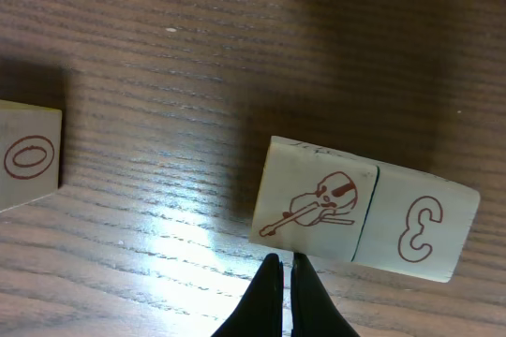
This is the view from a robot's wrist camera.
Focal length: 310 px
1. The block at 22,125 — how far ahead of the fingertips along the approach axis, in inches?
0.6 inches
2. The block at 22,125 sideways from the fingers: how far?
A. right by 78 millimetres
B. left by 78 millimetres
B
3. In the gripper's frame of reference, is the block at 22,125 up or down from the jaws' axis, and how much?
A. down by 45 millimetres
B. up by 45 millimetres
B
